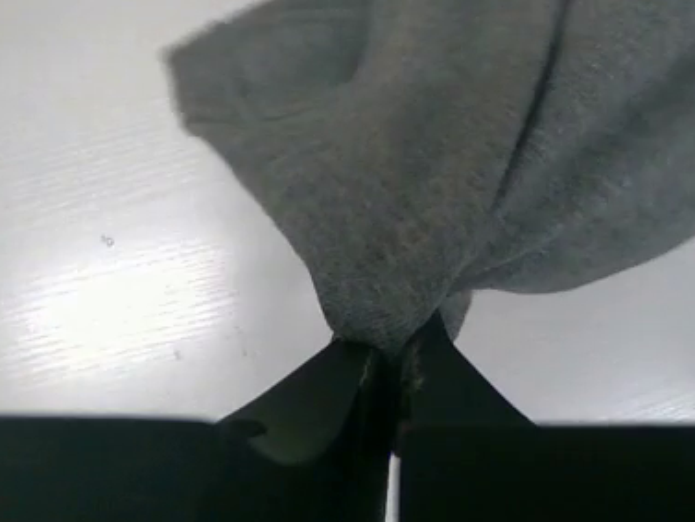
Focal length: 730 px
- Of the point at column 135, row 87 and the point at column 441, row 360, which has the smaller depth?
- the point at column 441, row 360
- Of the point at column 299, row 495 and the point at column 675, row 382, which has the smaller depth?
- the point at column 299, row 495
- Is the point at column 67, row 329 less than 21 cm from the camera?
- no
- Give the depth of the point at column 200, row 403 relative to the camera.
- 45.9 cm
